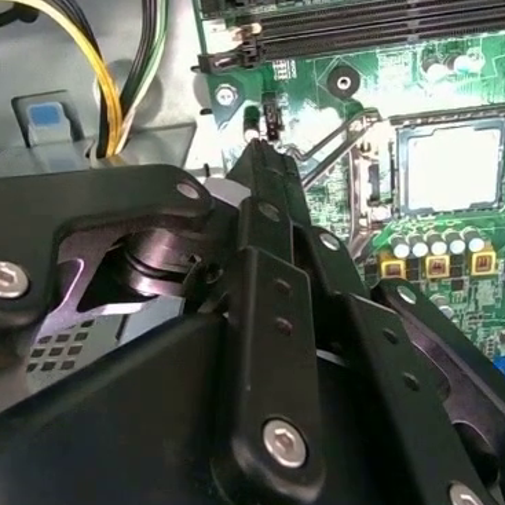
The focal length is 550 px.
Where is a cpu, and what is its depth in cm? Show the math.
Position in the image: (452, 167)
Edge pixels: (399, 168), (503, 160)
Size in the image = √((503 − 399)² + (168 − 160)²) = 104 px
Actual size ≈ 3.9 cm
Depth = focal length × actual size / size in the image = 550 × 3.9 / 104 = 20.6 cm
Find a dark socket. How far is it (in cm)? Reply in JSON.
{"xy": [391, 190], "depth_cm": 21.7}
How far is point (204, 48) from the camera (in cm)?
19.5
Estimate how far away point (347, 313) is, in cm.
10.1
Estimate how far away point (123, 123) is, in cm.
20.1
